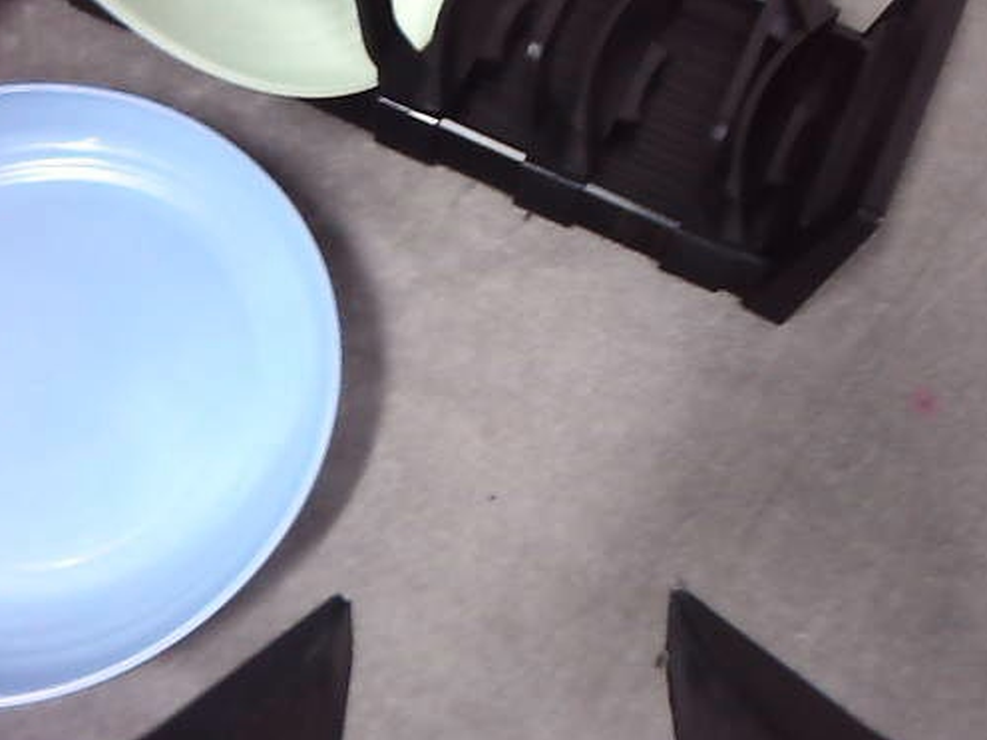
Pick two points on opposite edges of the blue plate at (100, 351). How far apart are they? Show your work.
Physical size ≈ 18.9 cm
Opposite edges: (97, 90), (97, 681)
Size in pixels = 681 - 90 = 591 px
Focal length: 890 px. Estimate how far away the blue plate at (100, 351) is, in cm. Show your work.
Depth = focal length × physical size / size in pixels = 890 × 18.9 / 591 = 28.5 cm
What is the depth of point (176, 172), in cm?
31.0
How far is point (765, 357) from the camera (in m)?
0.324
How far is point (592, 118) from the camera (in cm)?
31.4
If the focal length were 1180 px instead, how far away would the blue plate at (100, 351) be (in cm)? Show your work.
Depth = focal length × physical size / size in pixels = 1180 × 18.9 / 591 = 37.7 cm
